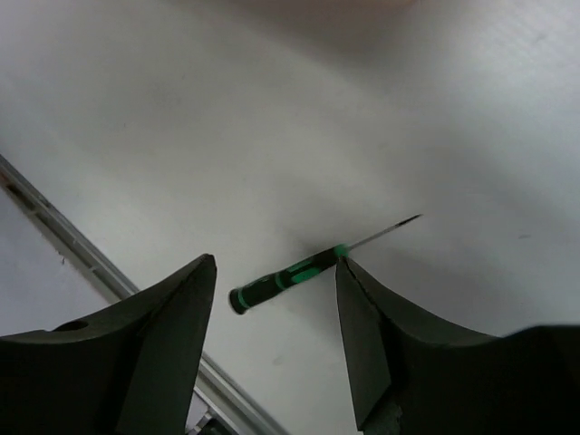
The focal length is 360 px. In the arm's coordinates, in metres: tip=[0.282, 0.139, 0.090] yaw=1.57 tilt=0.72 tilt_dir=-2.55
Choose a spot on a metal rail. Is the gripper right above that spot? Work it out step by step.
Metal rail: at (82, 255)
Where the gripper would land: (337, 214)
Error right in the picture ≈ -0.272 m
Error up in the picture ≈ -0.081 m
Picture right, in the arm's axes = (cos(yaw), sin(yaw)) = (cos(1.57), sin(1.57)) = (0.001, 1.000)
Picture up, in the arm's axes = (-sin(yaw), cos(yaw)) = (-1.000, 0.001)
Move = error right × picture right + error up × picture up = -0.272 × (0.001, 1.000) + (-0.081) × (-1.000, 0.001) = (0.081, -0.272) m
Goal = tip + move = (0.282, 0.139) + (0.081, -0.272) = (0.363, -0.133) m
Distance to move = √(0.081² + (-0.272)²) = 0.284 m
Lined up (within 0.02 m)? 0.284 ≥ 0.02, so no
